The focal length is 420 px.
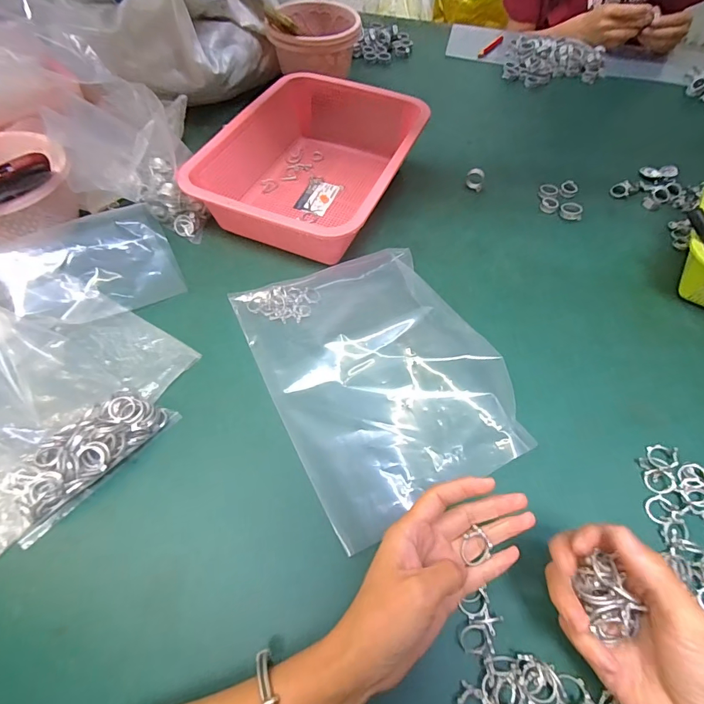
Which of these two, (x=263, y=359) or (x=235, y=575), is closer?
(x=235, y=575)

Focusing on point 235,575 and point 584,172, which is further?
point 584,172

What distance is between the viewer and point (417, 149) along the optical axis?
25.16 inches

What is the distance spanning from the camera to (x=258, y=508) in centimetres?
34.6

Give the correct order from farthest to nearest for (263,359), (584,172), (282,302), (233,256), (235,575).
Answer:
1. (584,172)
2. (233,256)
3. (282,302)
4. (263,359)
5. (235,575)

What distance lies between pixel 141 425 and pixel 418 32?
0.93 m

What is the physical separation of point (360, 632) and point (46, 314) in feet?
1.42

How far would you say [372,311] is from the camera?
441mm

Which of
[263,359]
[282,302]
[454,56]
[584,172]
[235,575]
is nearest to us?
[235,575]

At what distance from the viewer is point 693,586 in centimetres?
31.9

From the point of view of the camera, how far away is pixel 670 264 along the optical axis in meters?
0.52

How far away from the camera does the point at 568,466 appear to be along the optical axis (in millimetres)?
381

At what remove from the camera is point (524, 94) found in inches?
29.74

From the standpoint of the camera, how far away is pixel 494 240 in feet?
1.78

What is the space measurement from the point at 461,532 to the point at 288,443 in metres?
0.16

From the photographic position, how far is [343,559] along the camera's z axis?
0.32 m

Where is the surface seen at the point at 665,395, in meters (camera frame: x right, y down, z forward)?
(0.314, 0.044, 0.416)

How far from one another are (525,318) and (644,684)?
0.33 m

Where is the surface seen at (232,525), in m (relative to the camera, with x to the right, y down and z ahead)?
(-0.098, 0.142, 0.340)

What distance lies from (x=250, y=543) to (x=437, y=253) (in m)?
0.39

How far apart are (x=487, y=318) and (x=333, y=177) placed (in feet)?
1.00

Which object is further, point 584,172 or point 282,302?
point 584,172

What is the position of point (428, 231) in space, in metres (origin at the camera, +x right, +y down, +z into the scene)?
(0.101, -0.160, 0.551)
